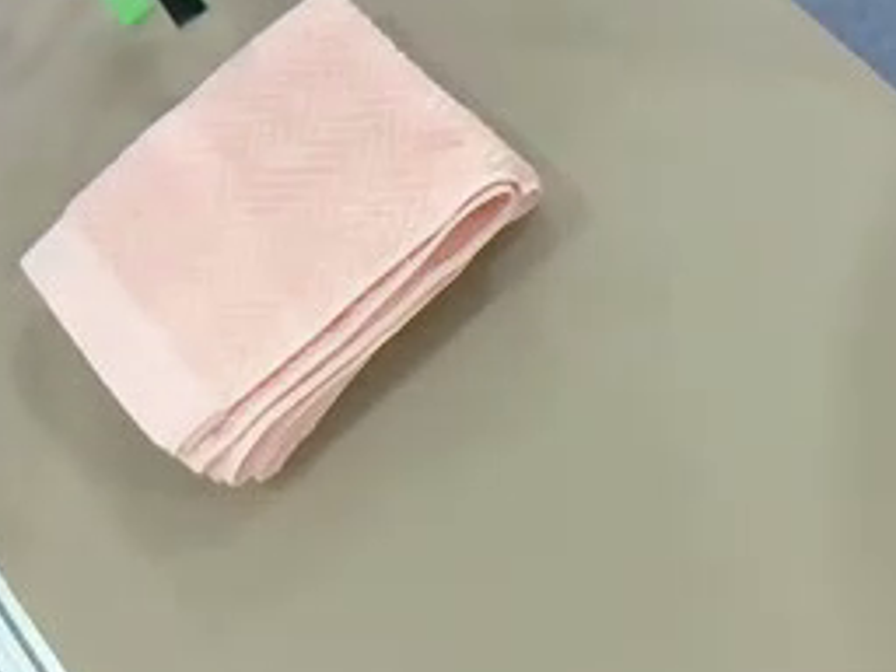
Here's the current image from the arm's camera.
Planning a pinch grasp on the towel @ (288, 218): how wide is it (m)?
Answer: It measures about 0.245 metres.
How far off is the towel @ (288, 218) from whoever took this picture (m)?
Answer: Maybe 0.676 metres.
